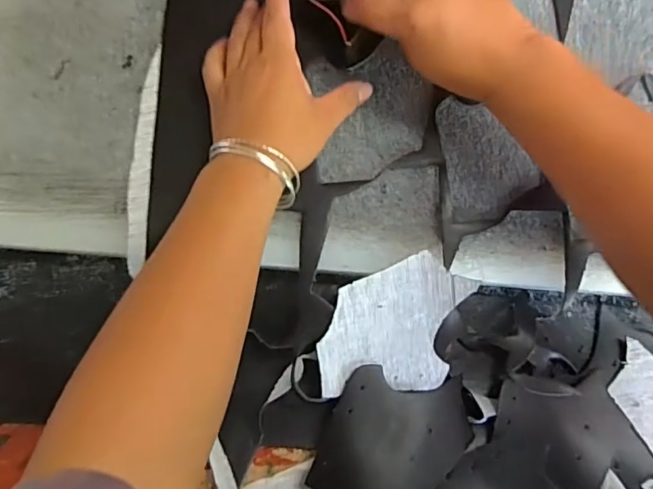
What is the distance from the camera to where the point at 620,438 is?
0.404 m

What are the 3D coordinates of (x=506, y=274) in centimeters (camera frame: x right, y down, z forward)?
(14.4, 2.4, 40.4)

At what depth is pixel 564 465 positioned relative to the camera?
1.281ft

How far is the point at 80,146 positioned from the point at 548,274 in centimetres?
37.9

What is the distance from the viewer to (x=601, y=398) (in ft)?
1.351

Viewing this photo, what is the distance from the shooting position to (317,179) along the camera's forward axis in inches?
16.23

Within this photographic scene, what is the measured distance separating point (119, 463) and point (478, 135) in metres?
0.337

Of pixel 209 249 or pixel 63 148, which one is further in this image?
pixel 63 148

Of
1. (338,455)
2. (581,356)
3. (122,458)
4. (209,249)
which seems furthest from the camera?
(581,356)

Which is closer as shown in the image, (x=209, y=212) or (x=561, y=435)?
(x=209, y=212)

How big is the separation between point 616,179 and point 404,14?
17.2 centimetres

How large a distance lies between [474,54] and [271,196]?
16.4cm

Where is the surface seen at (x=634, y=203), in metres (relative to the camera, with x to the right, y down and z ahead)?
(0.187, -0.025, 0.303)

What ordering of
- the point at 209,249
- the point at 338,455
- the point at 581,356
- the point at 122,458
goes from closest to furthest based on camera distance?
the point at 122,458 → the point at 209,249 → the point at 338,455 → the point at 581,356

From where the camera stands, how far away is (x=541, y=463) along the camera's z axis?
0.391 meters

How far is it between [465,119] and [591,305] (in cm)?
19.5

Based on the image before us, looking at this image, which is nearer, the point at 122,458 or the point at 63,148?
the point at 122,458

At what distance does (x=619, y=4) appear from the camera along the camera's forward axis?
16.99 inches

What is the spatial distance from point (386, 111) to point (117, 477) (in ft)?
1.026

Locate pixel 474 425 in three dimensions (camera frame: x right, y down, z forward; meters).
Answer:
(0.117, 0.143, 0.403)

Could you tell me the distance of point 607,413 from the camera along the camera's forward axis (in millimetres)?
408

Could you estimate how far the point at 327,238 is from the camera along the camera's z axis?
0.404 metres

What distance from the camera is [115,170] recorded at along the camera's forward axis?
0.410 m
